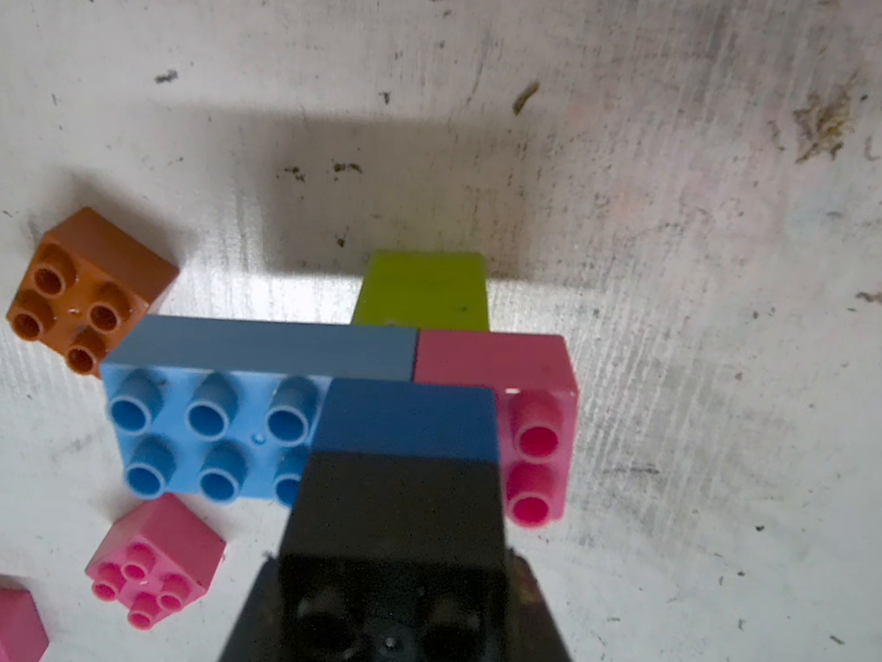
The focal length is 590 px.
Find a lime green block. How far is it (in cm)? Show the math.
Location: (422, 290)
Edge pixels: (361, 290), (486, 292)
Size in pixels = √((486 − 361)² + (292 − 290)²) = 125 px
Physical size ≈ 3.2 cm
Distance = focal length × physical size ÷ size in pixels = 590 × 3.2 ÷ 125 = 15.1 cm
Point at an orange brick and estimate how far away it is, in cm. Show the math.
Location: (94, 280)
Edge pixels: (48, 346), (125, 233)
Size in pixels = √((125 − 48)² + (346 − 233)²) = 137 px
Physical size ≈ 3.6 cm
Distance = focal length × physical size ÷ size in pixels = 590 × 3.6 ÷ 137 = 15.5 cm
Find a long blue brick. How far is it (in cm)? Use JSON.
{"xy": [217, 386], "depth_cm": 11.7}
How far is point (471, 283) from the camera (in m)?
0.152
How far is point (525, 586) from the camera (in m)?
0.087
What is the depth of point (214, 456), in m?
0.123
